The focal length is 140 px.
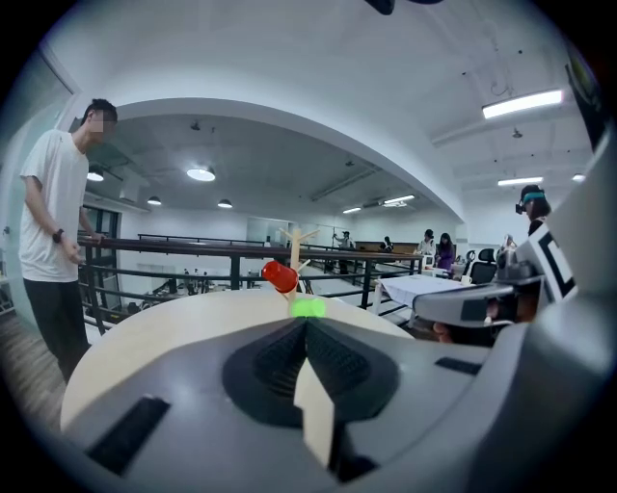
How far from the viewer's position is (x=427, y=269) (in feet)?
7.23

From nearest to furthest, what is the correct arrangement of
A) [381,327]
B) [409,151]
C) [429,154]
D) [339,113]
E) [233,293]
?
[381,327] < [233,293] < [339,113] < [409,151] < [429,154]

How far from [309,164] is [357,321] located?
4.45 meters

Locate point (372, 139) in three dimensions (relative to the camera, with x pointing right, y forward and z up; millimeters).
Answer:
(756, 1372, 1246)

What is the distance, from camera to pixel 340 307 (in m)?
0.68

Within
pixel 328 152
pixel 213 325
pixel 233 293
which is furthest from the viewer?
pixel 328 152

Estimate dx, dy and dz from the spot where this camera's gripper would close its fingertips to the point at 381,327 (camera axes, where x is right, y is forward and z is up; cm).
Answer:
(28.2, 38.1, -26.5)

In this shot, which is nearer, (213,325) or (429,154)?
(213,325)

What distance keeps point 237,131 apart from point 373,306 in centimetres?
398.6

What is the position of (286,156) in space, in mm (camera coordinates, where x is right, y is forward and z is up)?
(-563, 3648, 2517)

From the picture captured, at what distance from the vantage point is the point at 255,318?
507 millimetres

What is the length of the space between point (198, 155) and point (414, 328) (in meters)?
6.02

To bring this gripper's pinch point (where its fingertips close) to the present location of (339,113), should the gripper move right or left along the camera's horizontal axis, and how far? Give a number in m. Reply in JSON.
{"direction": "right", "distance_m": 0.337}

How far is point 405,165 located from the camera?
163.2 cm

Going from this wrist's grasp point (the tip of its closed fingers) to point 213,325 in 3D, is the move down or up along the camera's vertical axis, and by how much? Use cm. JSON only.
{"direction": "down", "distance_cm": 21.5}

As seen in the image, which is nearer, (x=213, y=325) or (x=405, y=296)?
(x=213, y=325)

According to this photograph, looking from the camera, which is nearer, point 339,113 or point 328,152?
point 339,113

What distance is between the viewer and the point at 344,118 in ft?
3.99

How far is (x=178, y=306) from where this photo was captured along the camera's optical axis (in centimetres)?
46.0

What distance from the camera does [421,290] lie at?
0.93 metres

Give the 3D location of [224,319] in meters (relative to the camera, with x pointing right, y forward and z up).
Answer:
(-0.304, 0.461, -0.267)

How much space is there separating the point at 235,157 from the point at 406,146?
4125 millimetres

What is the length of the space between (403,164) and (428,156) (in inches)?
54.38

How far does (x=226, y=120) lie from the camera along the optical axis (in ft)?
7.05

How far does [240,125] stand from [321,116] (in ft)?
7.80

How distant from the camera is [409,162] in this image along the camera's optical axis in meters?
1.70

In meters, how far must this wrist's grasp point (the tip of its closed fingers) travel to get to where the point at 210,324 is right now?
0.50
